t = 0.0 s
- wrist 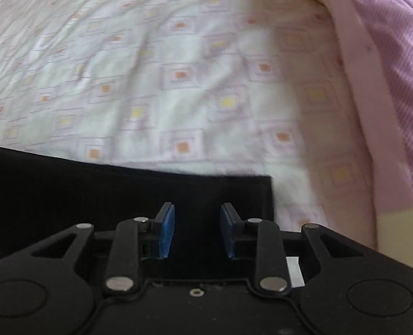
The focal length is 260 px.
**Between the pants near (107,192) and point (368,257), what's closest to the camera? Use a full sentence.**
Between the pants near (107,192) and point (368,257), the one more in the foreground is point (368,257).

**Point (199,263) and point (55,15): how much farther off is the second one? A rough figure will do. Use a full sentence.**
Behind point (199,263), at a greater camera distance, sits point (55,15), by 18cm.

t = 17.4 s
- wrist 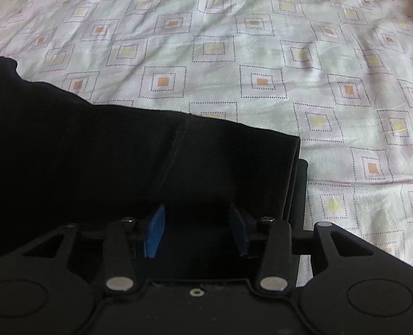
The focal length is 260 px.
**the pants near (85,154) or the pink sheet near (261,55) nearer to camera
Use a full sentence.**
Between the pink sheet near (261,55) and the pants near (85,154), the nearer to the camera turns out to be the pants.

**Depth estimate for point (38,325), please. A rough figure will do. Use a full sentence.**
In this image, the depth of point (38,325) is roughly 4cm.

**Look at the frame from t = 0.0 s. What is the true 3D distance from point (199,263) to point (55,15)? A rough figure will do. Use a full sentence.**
The distance from point (199,263) to point (55,15) is 47cm.

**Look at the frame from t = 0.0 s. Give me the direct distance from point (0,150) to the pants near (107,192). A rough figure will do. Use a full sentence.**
The real-world distance between point (0,150) and the pants near (107,192) is approximately 18cm.

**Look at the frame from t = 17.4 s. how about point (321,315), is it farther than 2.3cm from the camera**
yes

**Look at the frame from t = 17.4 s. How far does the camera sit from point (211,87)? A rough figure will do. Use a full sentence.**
The camera is separated from point (211,87) by 23cm.

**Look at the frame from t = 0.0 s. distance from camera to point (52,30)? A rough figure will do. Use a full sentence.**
The photo places point (52,30) at a depth of 34cm.

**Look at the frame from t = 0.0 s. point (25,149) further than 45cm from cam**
no

